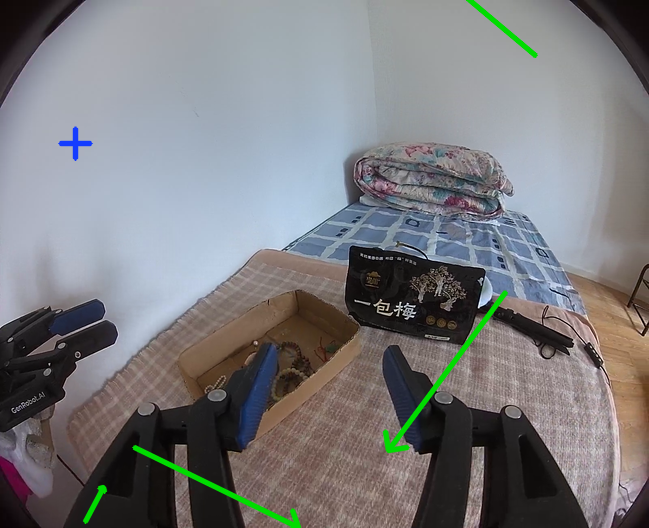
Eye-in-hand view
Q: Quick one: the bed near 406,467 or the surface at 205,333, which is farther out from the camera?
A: the surface at 205,333
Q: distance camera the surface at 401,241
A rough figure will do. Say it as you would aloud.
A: eighty-one centimetres
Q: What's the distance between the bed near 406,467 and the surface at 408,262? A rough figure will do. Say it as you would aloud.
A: thirty-one centimetres
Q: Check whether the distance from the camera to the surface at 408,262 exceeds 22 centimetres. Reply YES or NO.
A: YES
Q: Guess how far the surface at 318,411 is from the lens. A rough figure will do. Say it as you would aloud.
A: thirty-three centimetres
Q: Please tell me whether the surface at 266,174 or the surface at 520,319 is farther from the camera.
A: the surface at 266,174
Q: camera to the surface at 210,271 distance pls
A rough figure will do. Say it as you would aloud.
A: fifty-eight centimetres
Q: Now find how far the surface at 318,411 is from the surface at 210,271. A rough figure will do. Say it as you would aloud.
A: forty-four centimetres
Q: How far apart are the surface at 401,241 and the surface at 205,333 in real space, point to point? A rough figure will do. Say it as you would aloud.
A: sixty-five centimetres
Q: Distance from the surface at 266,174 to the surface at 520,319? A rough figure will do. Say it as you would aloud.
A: seventy-six centimetres
